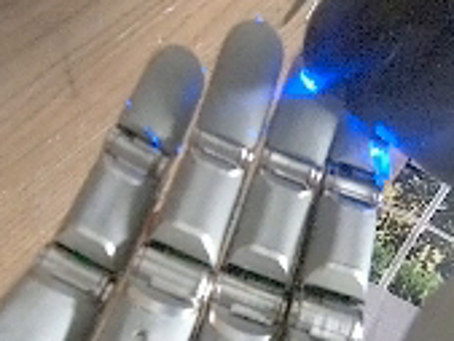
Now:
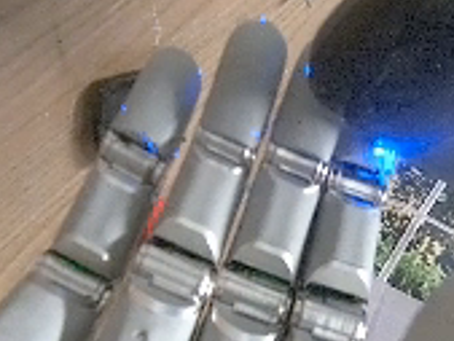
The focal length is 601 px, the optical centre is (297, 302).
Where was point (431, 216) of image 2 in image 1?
[431, 224]
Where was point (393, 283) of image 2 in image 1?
[393, 290]
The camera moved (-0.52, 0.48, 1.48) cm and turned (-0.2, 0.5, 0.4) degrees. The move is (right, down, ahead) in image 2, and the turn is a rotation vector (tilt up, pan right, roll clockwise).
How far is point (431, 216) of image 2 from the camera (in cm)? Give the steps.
Same point in image 1: (431, 224)
Lens distortion: small, but non-square pixels can throw off triangulation
Depth ≈ 83.7 cm
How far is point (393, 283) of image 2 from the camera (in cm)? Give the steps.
Same point in image 1: (393, 290)
Lens distortion: small
Corrected for the turn = (393, 290) rotated by (0.2, -0.5, -0.4) degrees = (388, 287)
Disparity in x = 388 - 393 = -5 px, too small to triangulate
Depth ≈ 77.2 cm
